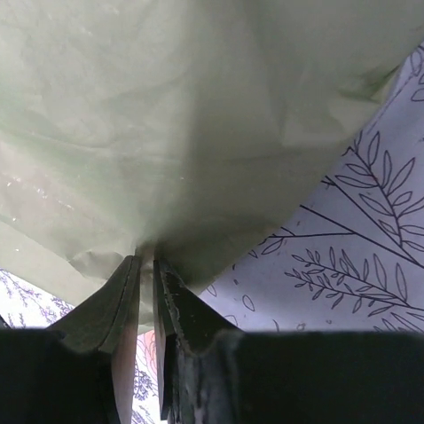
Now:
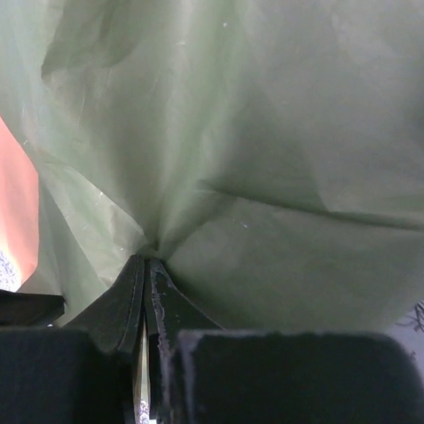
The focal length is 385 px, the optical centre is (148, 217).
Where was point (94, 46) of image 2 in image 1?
out of view
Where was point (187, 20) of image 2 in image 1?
out of view
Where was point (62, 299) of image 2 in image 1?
hidden
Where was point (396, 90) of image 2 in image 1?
out of view
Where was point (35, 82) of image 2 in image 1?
out of view
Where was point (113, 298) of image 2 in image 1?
on the gripper
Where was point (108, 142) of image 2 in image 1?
out of view
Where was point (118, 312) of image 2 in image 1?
on the gripper
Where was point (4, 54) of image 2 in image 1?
out of view
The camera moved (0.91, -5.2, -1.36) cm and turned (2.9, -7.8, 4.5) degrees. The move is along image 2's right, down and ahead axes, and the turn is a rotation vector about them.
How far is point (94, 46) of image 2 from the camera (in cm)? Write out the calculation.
Same point in image 1: out of view, so can't triangulate
Depth by eye ≈ 12.4 cm
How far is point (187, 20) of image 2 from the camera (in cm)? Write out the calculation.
Same point in image 1: out of view, so can't triangulate
Depth by eye ≈ 10.3 cm
